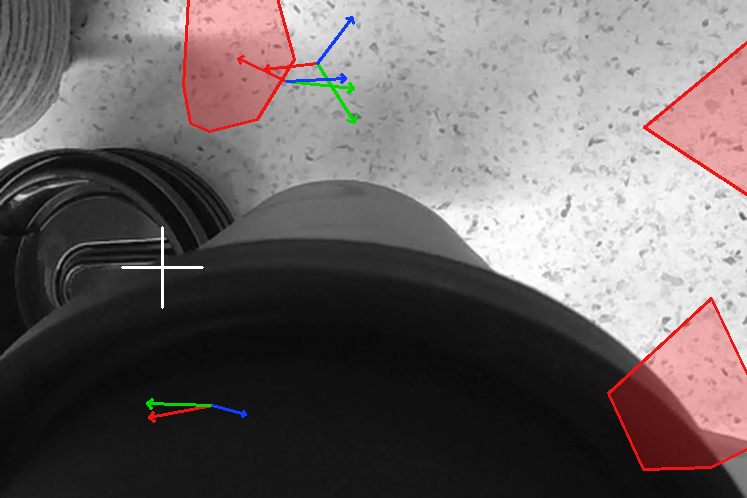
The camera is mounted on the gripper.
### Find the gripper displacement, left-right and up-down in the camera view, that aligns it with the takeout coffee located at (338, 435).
0.1 in to the right, then 1.2 in up

